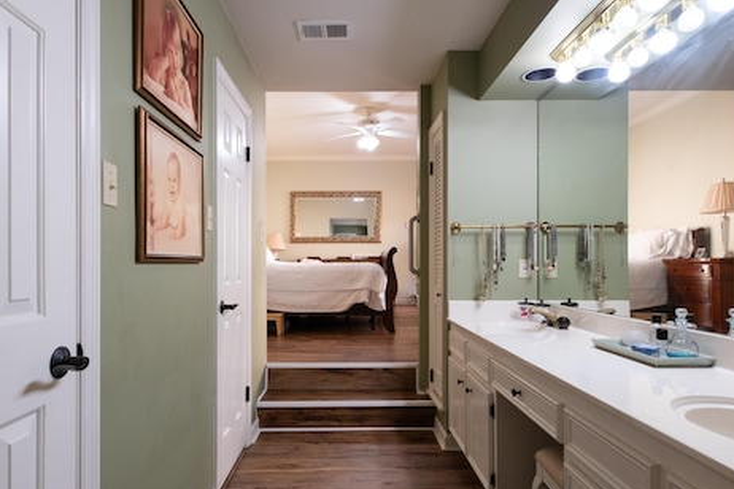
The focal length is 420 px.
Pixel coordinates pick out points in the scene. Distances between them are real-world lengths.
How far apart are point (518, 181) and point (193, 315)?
75.6 inches

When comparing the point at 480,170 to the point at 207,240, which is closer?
the point at 207,240

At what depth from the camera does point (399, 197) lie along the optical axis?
728 centimetres

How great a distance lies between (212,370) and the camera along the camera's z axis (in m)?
1.86

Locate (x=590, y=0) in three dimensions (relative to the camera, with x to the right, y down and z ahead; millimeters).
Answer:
(822, -902, 1651)

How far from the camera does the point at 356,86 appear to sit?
3.07 metres

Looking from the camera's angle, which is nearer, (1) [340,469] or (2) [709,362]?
(2) [709,362]

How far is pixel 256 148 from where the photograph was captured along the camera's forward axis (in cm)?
288

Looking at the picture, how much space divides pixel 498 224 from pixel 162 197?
1.83m

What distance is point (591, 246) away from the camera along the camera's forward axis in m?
2.17

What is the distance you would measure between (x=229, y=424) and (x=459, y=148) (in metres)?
2.02

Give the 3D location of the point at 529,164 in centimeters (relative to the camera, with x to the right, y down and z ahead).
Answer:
(94, -46, 252)

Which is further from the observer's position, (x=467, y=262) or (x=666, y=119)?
(x=467, y=262)

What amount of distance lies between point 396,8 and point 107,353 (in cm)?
199

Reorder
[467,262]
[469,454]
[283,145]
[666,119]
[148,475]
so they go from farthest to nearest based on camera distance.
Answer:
[283,145], [467,262], [469,454], [666,119], [148,475]

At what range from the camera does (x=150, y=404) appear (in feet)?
4.11

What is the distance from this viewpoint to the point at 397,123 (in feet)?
17.3

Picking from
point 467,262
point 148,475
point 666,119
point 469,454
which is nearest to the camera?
point 148,475

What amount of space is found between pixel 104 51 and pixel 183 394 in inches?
45.7

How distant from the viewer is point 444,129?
8.64ft

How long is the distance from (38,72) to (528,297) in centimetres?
237

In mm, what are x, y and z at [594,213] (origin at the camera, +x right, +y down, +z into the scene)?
(1124, -149, 2160)

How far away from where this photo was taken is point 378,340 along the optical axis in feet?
13.8
